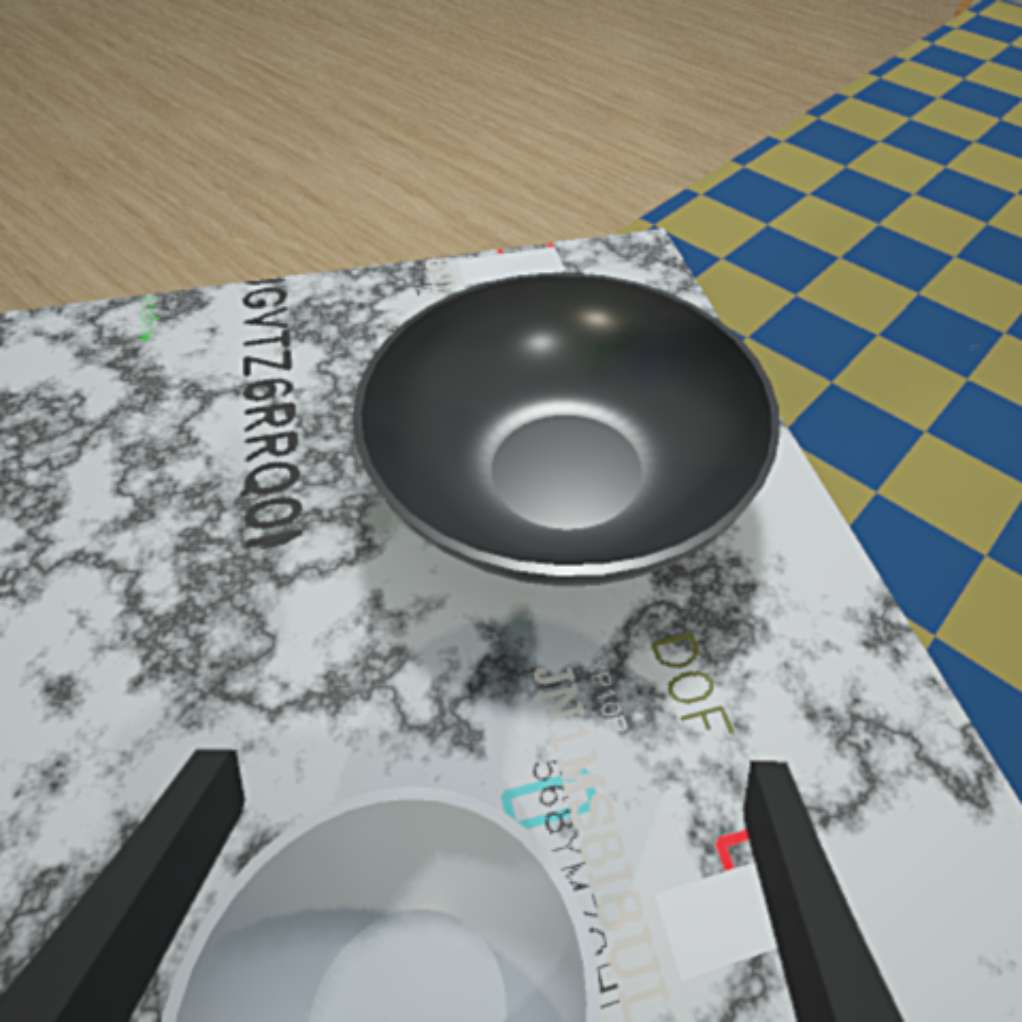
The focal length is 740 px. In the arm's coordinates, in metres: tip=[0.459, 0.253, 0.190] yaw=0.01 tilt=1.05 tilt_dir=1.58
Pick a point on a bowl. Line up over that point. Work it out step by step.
Bowl: at (394, 922)
Where the gripper would land, going straight down: (518, 908)
Error right in the picture: about -0.034 m
Error up in the picture: about -0.003 m
Picture right, in the arm's axes = (cos(yaw), sin(yaw)) = (cos(0.01), sin(0.01)) = (1.000, 0.010)
Picture up, in the arm's axes = (-sin(yaw), cos(yaw)) = (-0.010, 1.000)
Move = error right * picture right + error up * picture up = -0.034 * (1.000, 0.010) + (-0.003) * (-0.010, 1.000) = (-0.034, -0.003) m
New position = tip + move = (0.459, 0.253) + (-0.034, -0.003) = (0.425, 0.250) m
Length of the move = sqrt((-0.034)^2 + (-0.003)^2) = 0.034 m
Lined up to begin with (within 0.02 m)? 0.034 >= 0.02, so no
